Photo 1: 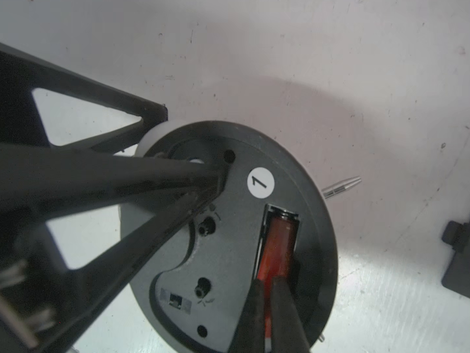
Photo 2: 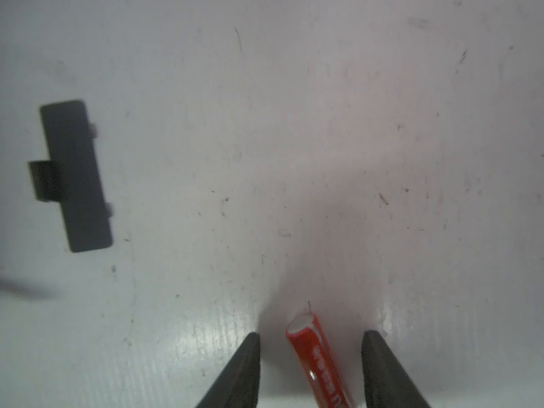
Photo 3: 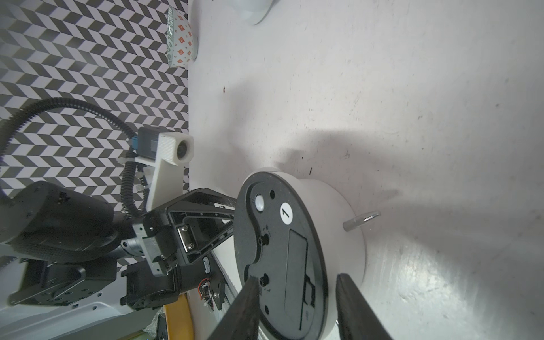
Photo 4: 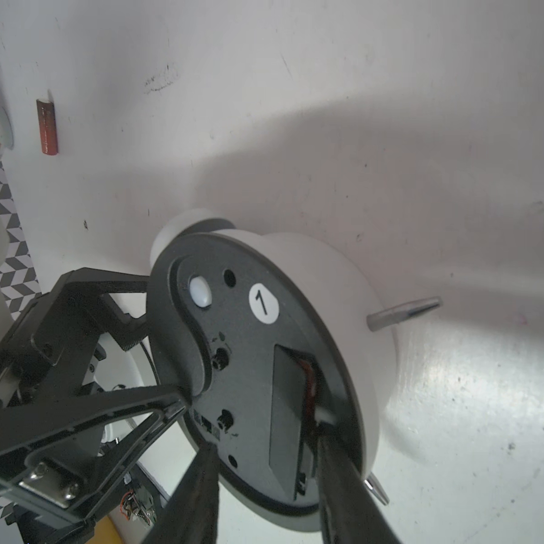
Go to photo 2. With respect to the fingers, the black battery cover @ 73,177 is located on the left.
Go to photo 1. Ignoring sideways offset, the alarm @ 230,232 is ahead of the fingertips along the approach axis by 1.6 centimetres.
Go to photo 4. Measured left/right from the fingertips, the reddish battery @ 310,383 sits 1.9 centimetres right.
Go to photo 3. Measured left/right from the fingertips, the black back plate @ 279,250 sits 0.3 centimetres left.
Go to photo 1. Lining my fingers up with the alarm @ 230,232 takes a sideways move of 1.1 centimetres left.
